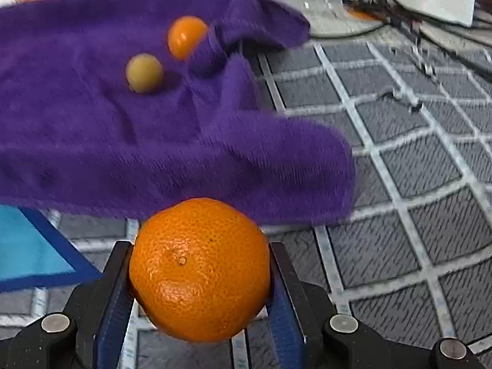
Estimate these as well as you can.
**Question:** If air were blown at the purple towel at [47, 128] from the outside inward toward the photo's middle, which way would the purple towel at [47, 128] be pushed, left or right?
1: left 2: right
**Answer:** 2

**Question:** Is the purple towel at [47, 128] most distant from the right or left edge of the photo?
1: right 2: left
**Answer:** 1

